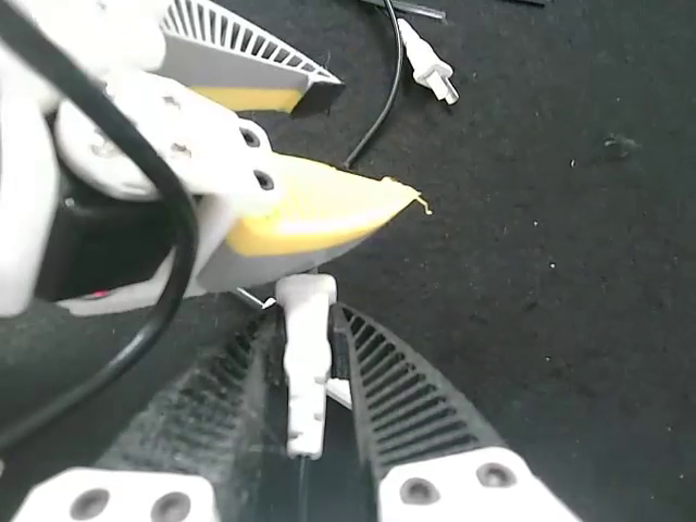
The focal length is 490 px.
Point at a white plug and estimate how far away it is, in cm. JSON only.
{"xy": [431, 71], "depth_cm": 25.1}
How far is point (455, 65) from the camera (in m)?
0.27
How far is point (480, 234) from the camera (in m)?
0.24
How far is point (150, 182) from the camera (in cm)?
7.0
